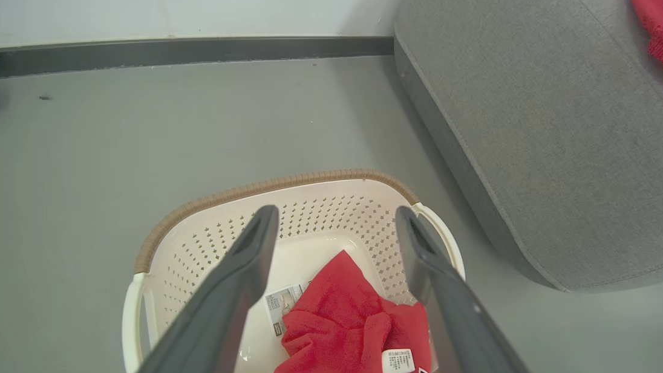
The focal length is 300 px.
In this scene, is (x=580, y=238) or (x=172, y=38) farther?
(x=172, y=38)

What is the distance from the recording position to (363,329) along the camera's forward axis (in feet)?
1.199

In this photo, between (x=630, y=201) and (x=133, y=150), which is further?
(x=133, y=150)

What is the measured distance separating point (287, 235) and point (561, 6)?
1.427 ft

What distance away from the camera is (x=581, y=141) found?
1.059ft

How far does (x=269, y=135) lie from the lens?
0.518 metres

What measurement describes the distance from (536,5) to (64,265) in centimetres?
65.8

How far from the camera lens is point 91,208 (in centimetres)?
38.8

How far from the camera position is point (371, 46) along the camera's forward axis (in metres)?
0.661

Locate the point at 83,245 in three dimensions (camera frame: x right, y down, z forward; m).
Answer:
(-0.318, 0.075, 0.366)

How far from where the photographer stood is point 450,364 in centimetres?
6.7

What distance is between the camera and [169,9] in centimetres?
45.8

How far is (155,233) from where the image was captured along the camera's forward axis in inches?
10.00

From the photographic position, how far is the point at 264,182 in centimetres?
30.7

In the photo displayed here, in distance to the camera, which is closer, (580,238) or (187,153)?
(580,238)

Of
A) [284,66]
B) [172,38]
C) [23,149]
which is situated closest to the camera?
[23,149]

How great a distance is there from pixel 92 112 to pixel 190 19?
0.701 feet

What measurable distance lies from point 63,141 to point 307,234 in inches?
14.95

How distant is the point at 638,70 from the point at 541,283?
0.955ft

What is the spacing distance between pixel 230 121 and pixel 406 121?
346 millimetres

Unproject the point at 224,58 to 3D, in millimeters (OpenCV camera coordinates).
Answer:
(-199, -237, 558)

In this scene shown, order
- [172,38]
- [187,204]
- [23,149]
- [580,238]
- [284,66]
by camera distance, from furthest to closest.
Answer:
1. [284,66]
2. [172,38]
3. [23,149]
4. [580,238]
5. [187,204]

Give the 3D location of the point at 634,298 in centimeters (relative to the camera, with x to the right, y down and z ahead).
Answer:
(62.4, 22.9, 55.6)
